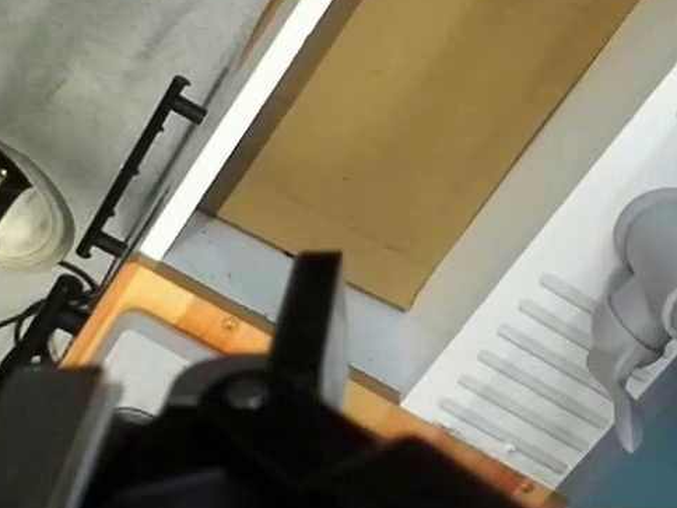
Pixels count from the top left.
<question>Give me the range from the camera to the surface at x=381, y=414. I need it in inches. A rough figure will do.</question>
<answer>22in.</answer>
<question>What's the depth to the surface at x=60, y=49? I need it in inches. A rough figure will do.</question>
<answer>I'd say 43in.</answer>
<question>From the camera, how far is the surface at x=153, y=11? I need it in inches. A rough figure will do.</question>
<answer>I'd estimate 42in.</answer>
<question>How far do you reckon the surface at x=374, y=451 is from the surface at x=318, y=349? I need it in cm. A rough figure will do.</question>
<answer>Best guess: 3cm.</answer>
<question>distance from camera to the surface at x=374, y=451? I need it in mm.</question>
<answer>Roughly 97mm.</answer>
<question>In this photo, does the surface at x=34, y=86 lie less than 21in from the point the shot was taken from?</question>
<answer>Nope</answer>
